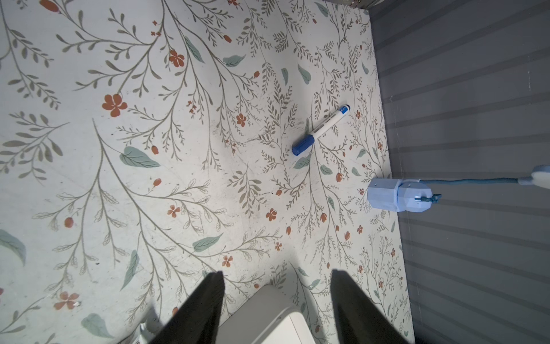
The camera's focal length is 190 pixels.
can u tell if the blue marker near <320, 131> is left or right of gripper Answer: Right
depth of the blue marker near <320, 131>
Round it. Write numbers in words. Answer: Thirty centimetres
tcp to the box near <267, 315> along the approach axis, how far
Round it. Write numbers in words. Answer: Seven centimetres
